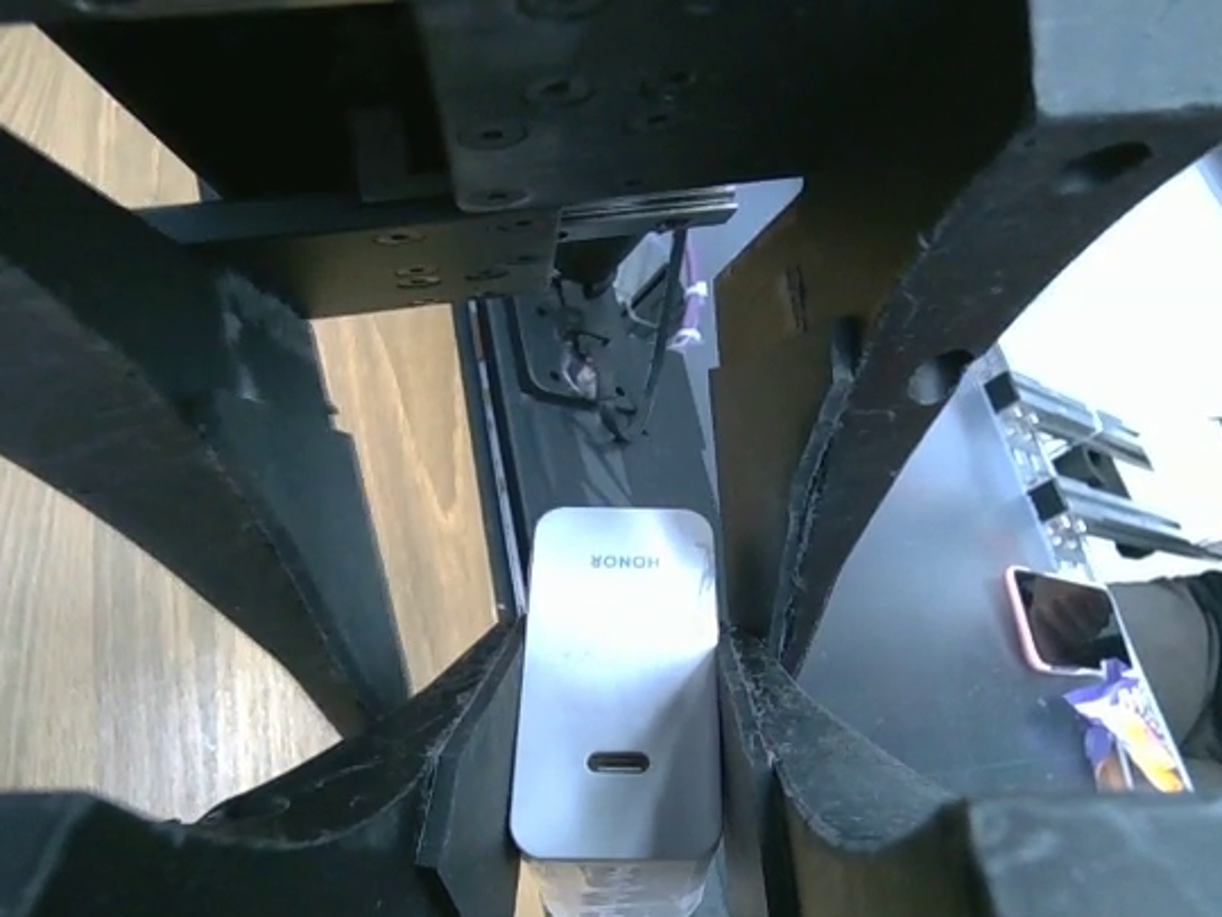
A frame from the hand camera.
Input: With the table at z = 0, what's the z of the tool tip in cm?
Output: 18.3 centimetres
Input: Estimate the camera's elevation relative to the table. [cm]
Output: 29.4 centimetres
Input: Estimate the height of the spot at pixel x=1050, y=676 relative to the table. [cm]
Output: 0.0 centimetres
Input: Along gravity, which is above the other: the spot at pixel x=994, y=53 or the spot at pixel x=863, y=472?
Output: The spot at pixel x=994, y=53
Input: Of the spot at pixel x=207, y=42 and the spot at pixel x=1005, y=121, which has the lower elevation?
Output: The spot at pixel x=207, y=42
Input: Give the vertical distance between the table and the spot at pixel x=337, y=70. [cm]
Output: 23.5 centimetres
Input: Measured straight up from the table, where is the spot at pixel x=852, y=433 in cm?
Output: 24.3 centimetres
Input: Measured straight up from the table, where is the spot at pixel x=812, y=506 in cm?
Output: 23.1 centimetres
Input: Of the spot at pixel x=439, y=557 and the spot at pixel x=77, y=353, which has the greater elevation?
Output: The spot at pixel x=77, y=353
